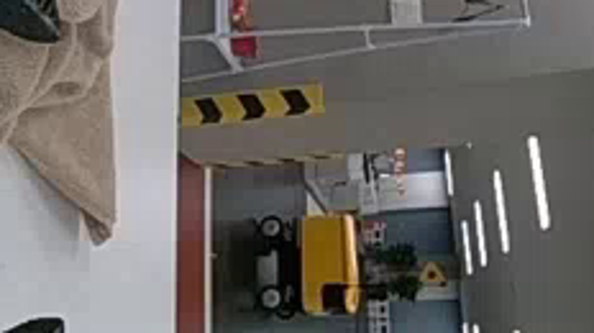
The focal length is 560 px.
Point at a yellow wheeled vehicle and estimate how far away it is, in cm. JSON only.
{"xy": [308, 272], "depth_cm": 413.9}
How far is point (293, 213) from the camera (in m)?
6.023
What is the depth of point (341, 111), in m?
2.371
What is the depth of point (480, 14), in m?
2.183
